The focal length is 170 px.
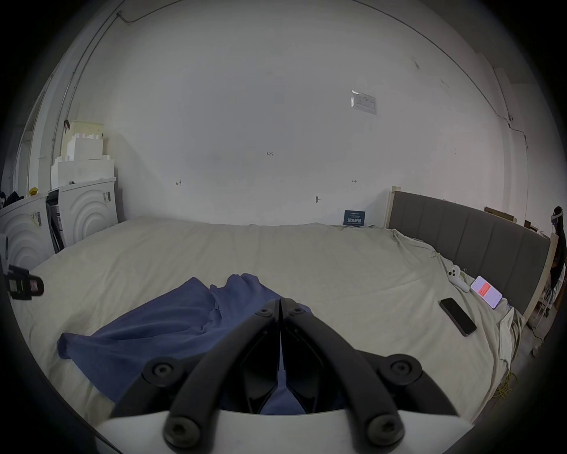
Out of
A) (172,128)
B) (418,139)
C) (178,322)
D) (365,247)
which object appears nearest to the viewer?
(178,322)

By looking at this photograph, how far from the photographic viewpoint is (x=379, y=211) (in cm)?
117.8

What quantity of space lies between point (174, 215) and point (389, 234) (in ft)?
4.83

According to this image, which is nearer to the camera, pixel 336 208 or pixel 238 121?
pixel 238 121

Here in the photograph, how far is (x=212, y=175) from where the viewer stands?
1009mm

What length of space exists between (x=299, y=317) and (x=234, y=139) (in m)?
1.12

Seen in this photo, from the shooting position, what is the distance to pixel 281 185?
3.509 ft

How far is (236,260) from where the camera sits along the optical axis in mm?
576

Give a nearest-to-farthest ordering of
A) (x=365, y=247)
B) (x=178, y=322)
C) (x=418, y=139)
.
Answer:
(x=178, y=322) → (x=365, y=247) → (x=418, y=139)

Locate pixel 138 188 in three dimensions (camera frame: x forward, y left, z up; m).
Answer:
(0.965, 1.126, 0.302)

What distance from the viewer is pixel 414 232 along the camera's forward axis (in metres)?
0.81

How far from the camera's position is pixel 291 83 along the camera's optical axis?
0.87m

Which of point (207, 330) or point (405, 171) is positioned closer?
point (207, 330)

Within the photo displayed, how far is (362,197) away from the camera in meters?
1.14

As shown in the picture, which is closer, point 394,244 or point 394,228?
point 394,244

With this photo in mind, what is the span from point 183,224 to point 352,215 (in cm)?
116.0

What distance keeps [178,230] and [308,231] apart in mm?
732

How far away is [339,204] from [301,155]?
42.9 cm

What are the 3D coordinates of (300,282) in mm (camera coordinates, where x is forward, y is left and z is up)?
(474, -48, -161)

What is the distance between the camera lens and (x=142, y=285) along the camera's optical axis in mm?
348

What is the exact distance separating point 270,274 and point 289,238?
1.152ft

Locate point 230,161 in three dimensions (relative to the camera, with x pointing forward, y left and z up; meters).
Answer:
(0.996, 0.343, 0.427)

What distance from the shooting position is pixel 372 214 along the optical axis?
117.9 cm
